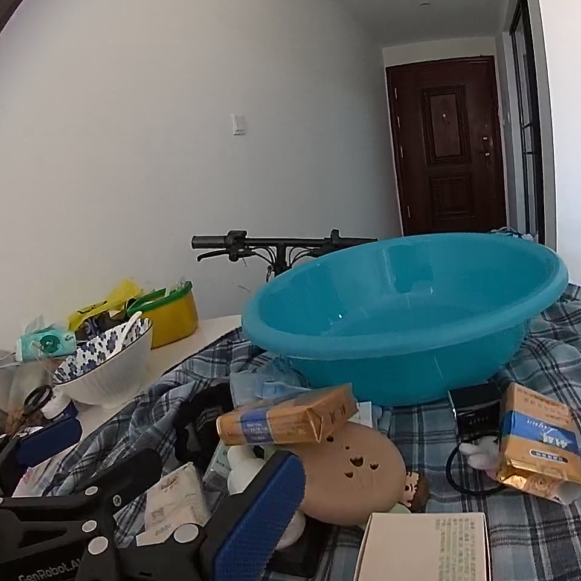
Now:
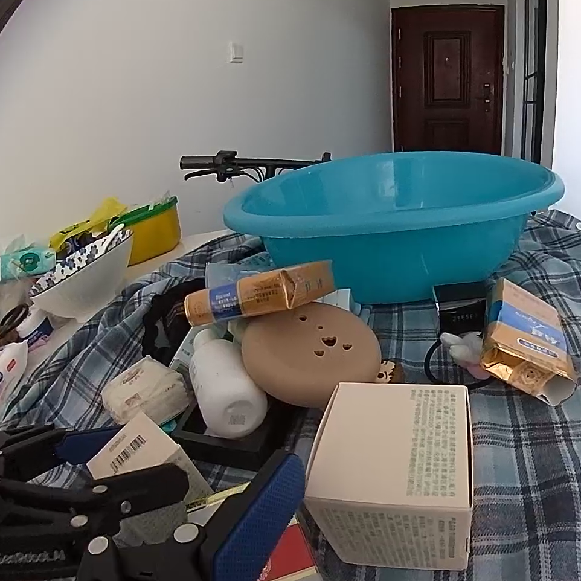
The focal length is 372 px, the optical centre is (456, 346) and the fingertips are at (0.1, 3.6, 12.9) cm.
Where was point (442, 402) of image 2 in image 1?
[463, 530]
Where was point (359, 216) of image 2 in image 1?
[374, 330]
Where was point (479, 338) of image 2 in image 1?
[494, 445]
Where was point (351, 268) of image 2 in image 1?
[370, 380]
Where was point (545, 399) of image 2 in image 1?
[558, 500]
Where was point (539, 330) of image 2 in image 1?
[550, 435]
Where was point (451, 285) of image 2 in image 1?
[465, 388]
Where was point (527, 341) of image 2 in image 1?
[538, 450]
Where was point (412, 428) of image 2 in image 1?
[439, 556]
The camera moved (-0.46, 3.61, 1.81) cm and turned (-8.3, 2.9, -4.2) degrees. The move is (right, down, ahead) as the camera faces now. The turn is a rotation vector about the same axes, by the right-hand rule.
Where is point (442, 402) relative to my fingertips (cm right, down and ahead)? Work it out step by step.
In image 1: (463, 530)
Lens distortion: too large to triangulate
Estimated depth ≈ 13.7 cm
Right of the camera = (x − centre x) × depth / focal length = (442 − 456) × 13.7 / 372 = -0.5 cm
Down from the camera = (y − centre y) × depth / focal length = (402 − 346) × 13.7 / 372 = 2.1 cm
Offset = (right, down, depth) − fingertips = (-0.5, 2.1, 13.7) − (0.1, 3.6, 12.9) = (-0.6, -1.5, 0.8) cm
Would closing now pinch that exact spot? maybe
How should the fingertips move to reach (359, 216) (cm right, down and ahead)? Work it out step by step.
In image 1: (374, 330)
Lens distortion: too large to triangulate
Estimated depth ≈ 21.3 cm
Right of the camera ≈ -6.0 cm
Down from the camera ≈ -7.9 cm
Offset = (right, down, depth) − fingertips = (-6.0, -7.9, 21.3) − (0.1, 3.6, 12.9) = (-6.1, -11.5, 8.4) cm
Would closing now pinch that exact spot? no
